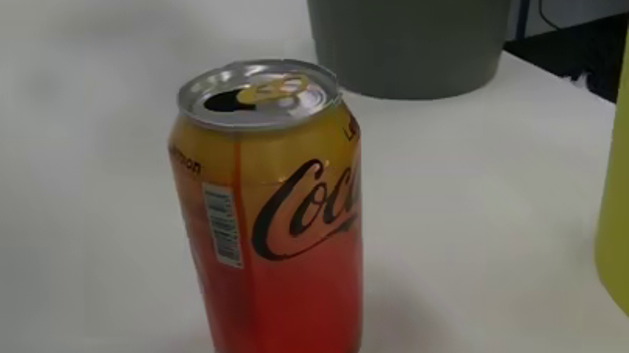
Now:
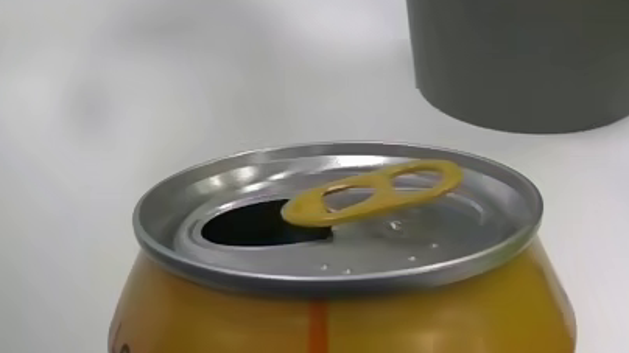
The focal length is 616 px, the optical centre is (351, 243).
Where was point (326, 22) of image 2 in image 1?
[245, 26]
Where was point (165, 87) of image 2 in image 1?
[108, 70]
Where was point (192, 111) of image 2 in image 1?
[132, 86]
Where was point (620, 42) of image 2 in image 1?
[463, 28]
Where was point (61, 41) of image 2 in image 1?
[11, 35]
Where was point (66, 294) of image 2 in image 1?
[35, 201]
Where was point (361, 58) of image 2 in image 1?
[274, 51]
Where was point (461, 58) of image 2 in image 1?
[349, 41]
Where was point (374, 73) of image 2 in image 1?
hidden
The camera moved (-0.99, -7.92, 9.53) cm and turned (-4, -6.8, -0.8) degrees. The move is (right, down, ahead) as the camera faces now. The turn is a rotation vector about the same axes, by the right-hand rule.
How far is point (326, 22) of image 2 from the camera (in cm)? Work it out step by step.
Same point in image 1: (245, 26)
Lens distortion: small
Without the rotation = (245, 26) rotated by (4, 6.8, 0.8) degrees = (321, -21)
Parallax in y = -21 − 22 = -43 px
Pixels from centre = -21 − 243 = -264 px
Depth = (focal length × move down − pixels from centre × move ahead) / parallax = (616 × (-7.92) − (-264) × 9.53) / (-43) = (-4878.72 − (-2515.92)) / (-43) = -2362.8 / (-43) = 54.9 cm
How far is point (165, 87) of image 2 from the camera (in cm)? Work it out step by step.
Same point in image 1: (108, 70)
Lens distortion: small
Without the rotation = (108, 70) rotated by (4, 6.8, 0.8) degrees = (187, 27)
Parallax in y = 27 − 87 = -60 px
Pixels from centre = 27 − 243 = -216 px
Depth = (focal length × move down − pixels from centre × move ahead) / parallax = (616 × (-7.92) − (-216) × 9.53) / (-60) = (-4878.72 − (-2058.48)) / (-60) = -2820.24 / (-60) = 47.0 cm
